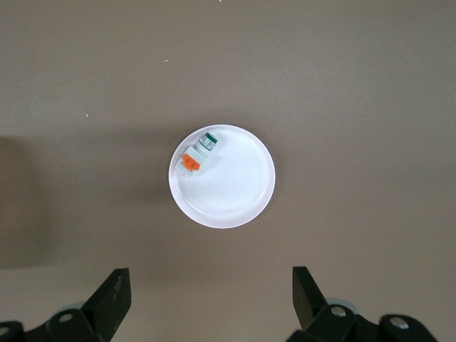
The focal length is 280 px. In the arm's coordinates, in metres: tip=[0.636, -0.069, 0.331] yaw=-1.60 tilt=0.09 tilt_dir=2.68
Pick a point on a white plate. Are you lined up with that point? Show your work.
White plate: at (229, 192)
Going straight down, the gripper lands at: (228, 169)
Error right in the image ~ 0.000 m
Error up in the image ~ -0.043 m
Image right, in the arm's axes = (cos(yaw), sin(yaw)) = (cos(-1.60), sin(-1.60)) = (-0.029, -1.000)
Image up, in the arm's axes = (-sin(yaw), cos(yaw)) = (1.000, -0.029)
Move = error right * image right + error up * image up = 0.000 * (-0.029, -1.000) + (-0.043) * (1.000, -0.029) = (-0.043, 0.001) m
New position = tip + move = (0.636, -0.069) + (-0.043, 0.001) = (0.593, -0.068) m
Length of the move = sqrt((-0.043)**2 + 0.001**2) = 0.043 m
Lined up (within 0.02 m)? 0.043 >= 0.02, so no
